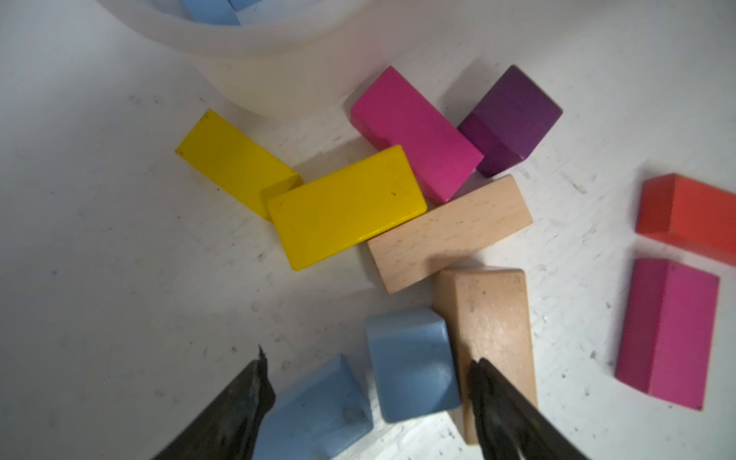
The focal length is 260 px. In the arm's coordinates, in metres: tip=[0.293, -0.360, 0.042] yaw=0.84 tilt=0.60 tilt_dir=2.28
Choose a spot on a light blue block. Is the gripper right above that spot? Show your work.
Light blue block: at (418, 390)
Spot straight below the gripper: (366, 370)
Error right in the image: about 0.019 m
Error up in the image: about -0.007 m
Image right, in the arm's axes = (cos(yaw), sin(yaw)) = (cos(0.84), sin(0.84)) = (0.667, 0.745)
Image up, in the arm's axes = (-sin(yaw), cos(yaw)) = (-0.745, 0.667)
Move = error right * image right + error up * image up = 0.019 * (0.667, 0.745) + (-0.007) * (-0.745, 0.667) = (0.018, 0.009) m
Target = tip + move = (0.293, -0.360) + (0.018, 0.009) = (0.311, -0.351) m
Distance to move = sqrt(0.018^2 + 0.009^2) = 0.02012 m
Lined up (within 0.02 m)? 0.02012 >= 0.02, so no
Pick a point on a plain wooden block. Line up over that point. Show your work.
Plain wooden block: at (458, 229)
Spot straight below the gripper: (366, 370)
Error right in the image: about 0.043 m
Error up in the image: about 0.051 m
Image right, in the arm's axes = (cos(yaw), sin(yaw)) = (cos(0.84), sin(0.84)) = (0.667, 0.745)
Image up, in the arm's axes = (-sin(yaw), cos(yaw)) = (-0.745, 0.667)
Move = error right * image right + error up * image up = 0.043 * (0.667, 0.745) + 0.051 * (-0.745, 0.667) = (-0.009, 0.066) m
Target = tip + move = (0.293, -0.360) + (-0.009, 0.066) = (0.284, -0.294) m
Distance to move = sqrt((-0.009)^2 + 0.066^2) = 0.067 m
Lined up before moving (within 0.02 m)? 0.067 >= 0.02, so no
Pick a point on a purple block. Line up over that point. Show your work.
Purple block: at (507, 125)
Spot straight below the gripper: (366, 370)
Error right in the image: about 0.059 m
Error up in the image: about 0.089 m
Image right, in the arm's axes = (cos(yaw), sin(yaw)) = (cos(0.84), sin(0.84)) = (0.667, 0.745)
Image up, in the arm's axes = (-sin(yaw), cos(yaw)) = (-0.745, 0.667)
Move = error right * image right + error up * image up = 0.059 * (0.667, 0.745) + 0.089 * (-0.745, 0.667) = (-0.027, 0.103) m
Target = tip + move = (0.293, -0.360) + (-0.027, 0.103) = (0.266, -0.257) m
Distance to move = sqrt((-0.027)^2 + 0.103^2) = 0.106 m
Lined up before moving (within 0.02 m)? 0.106 >= 0.02, so no
